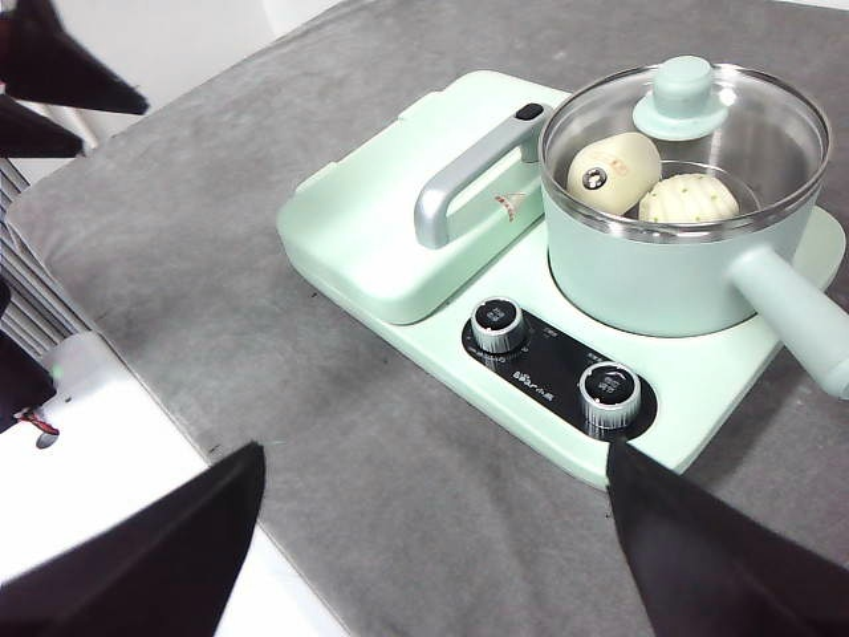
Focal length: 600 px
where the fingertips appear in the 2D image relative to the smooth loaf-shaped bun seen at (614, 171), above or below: below
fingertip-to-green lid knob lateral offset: right: 13.0 cm
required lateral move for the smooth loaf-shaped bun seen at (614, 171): right
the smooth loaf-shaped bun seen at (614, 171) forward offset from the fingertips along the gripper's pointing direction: 26.2 cm
